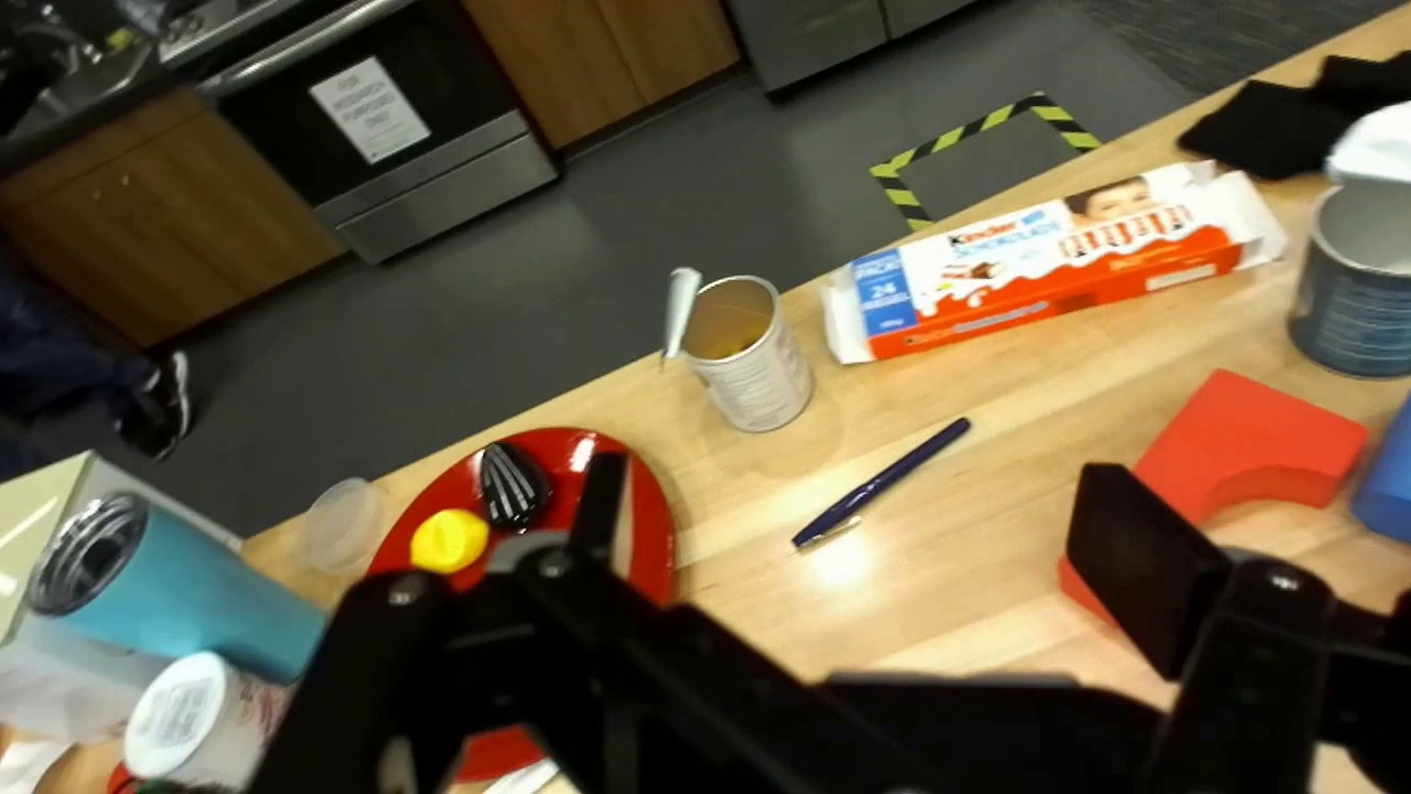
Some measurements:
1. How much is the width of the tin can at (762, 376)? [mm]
Around 101 millimeters.
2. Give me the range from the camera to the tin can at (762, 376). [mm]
Around 549 millimeters.
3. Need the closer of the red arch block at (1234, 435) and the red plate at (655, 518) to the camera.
The red arch block.
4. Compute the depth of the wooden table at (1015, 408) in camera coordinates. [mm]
Around 543 millimeters.
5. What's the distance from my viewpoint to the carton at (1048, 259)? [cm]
Around 56.5 centimeters.
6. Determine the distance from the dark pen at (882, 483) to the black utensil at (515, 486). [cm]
Around 27.6 centimeters.
